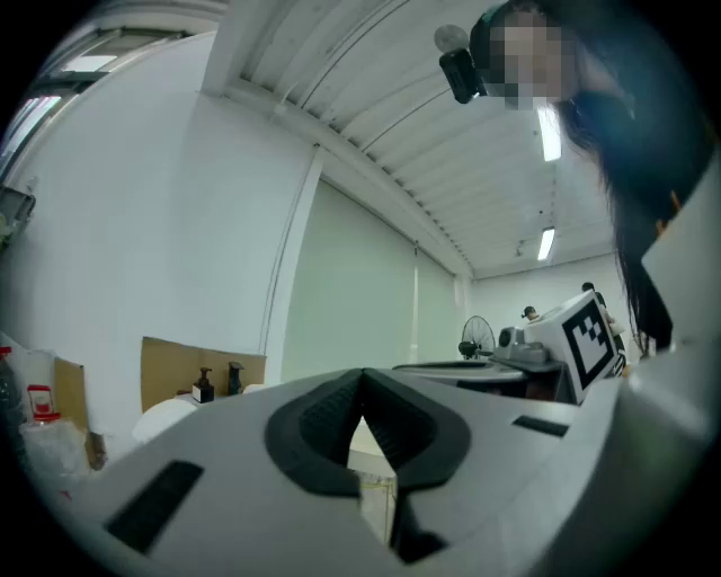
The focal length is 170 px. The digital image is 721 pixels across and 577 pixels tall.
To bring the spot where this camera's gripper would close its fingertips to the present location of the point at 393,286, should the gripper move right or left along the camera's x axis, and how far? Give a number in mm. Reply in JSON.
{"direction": "right", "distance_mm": 371}

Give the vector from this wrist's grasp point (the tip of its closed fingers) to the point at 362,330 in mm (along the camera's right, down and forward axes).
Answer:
(3, 367, 1406)

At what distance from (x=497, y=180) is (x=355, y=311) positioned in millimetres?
2180

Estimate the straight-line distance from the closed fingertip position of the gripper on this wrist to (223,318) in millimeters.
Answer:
885

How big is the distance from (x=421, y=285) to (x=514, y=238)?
1.99 metres

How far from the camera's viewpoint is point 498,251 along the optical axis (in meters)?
2.81

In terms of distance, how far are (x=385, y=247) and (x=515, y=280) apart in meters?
3.36

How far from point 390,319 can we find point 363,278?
55.8 centimetres

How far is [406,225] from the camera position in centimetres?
216.1

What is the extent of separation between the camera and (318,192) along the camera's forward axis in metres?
1.42

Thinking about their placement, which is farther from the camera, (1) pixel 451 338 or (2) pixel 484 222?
(1) pixel 451 338

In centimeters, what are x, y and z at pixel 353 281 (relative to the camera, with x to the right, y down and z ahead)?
(-7.2, -3.4, 154.1)

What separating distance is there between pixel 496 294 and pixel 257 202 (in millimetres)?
4412

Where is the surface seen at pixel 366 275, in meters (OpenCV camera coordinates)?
(0.056, -0.093, 1.668)

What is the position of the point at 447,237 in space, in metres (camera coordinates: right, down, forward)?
(1.501, -0.826, 2.690)

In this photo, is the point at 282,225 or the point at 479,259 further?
the point at 479,259

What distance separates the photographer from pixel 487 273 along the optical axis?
3.44 meters

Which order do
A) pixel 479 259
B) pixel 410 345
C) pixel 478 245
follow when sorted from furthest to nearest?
pixel 479 259
pixel 478 245
pixel 410 345

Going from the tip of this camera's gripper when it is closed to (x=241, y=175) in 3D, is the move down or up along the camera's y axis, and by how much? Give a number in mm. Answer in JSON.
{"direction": "up", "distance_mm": 732}

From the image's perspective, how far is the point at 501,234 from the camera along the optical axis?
233.5 cm

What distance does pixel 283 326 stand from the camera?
2.800 ft

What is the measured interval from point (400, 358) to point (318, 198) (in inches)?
74.40

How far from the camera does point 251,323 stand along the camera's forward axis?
30.23 inches

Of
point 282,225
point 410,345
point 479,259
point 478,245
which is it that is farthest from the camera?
point 479,259

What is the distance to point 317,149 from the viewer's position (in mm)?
1224

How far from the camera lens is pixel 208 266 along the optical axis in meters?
0.66

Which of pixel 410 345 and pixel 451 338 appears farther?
pixel 451 338
